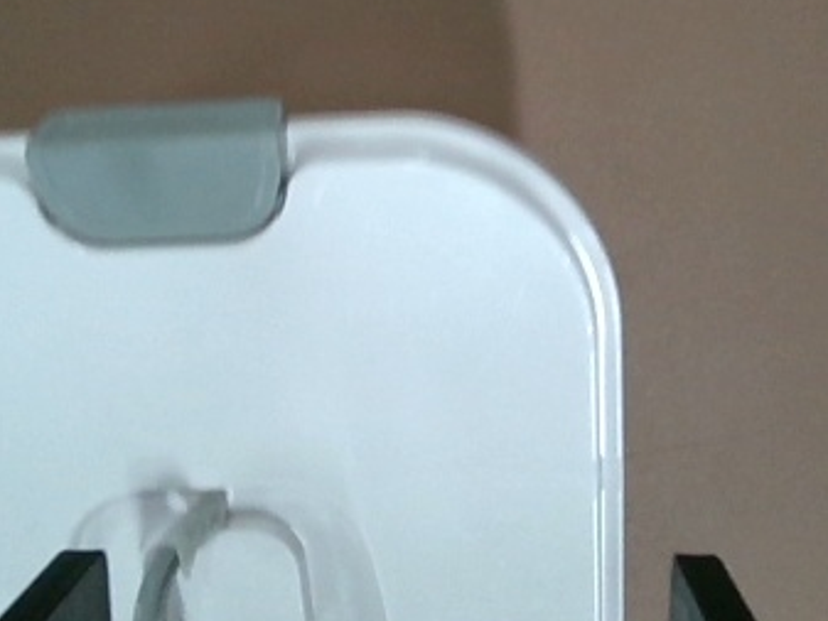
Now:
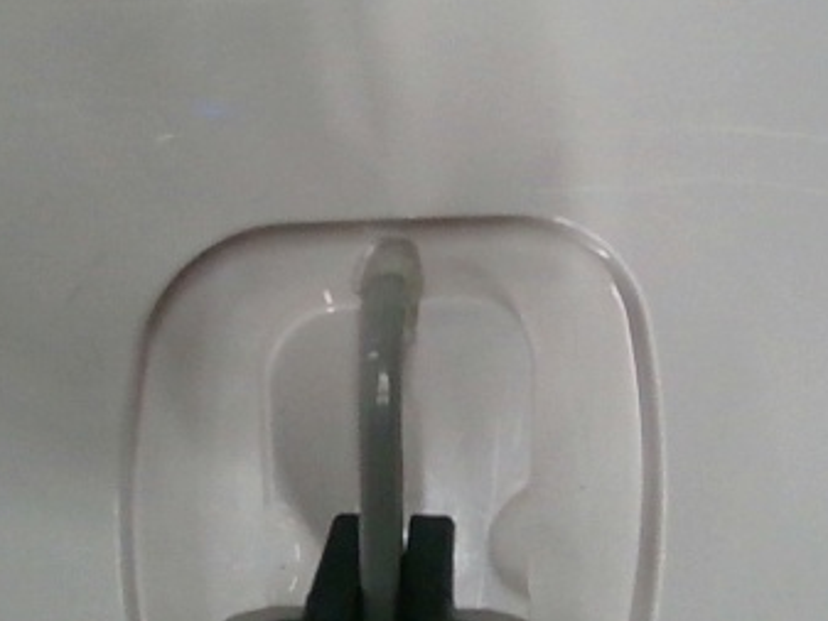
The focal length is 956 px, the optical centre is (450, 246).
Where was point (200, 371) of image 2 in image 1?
out of view
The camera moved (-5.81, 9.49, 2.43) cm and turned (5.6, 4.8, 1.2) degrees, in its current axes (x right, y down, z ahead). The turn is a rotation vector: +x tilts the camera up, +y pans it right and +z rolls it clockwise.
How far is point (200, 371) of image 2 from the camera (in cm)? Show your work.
In image 1: out of view, so can't triangulate
Depth by eye ≈ 15.2 cm
